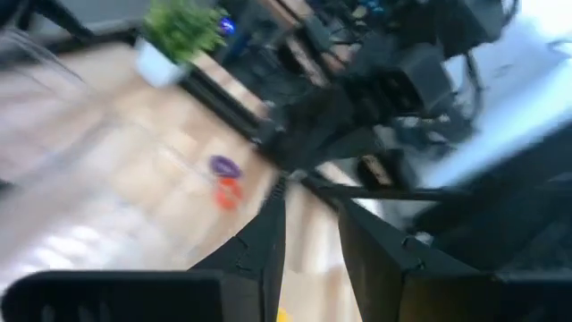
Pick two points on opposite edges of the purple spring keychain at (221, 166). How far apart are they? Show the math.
Physical span ≈ 5.3 cm
Edges: (210, 165), (239, 168)
Span in the image = √((239 - 210)² + (168 - 165)²) = 29 px
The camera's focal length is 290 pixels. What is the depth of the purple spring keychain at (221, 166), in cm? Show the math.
Depth = focal length · physical span / span in the image = 290 · 5.3 / 29 = 53.0 cm
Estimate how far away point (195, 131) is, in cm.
51.9
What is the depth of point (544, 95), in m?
3.19
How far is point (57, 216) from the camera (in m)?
0.29
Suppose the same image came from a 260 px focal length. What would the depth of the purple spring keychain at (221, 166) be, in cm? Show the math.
Depth = focal length · physical span / span in the image = 260 · 5.3 / 29 = 47.5 cm
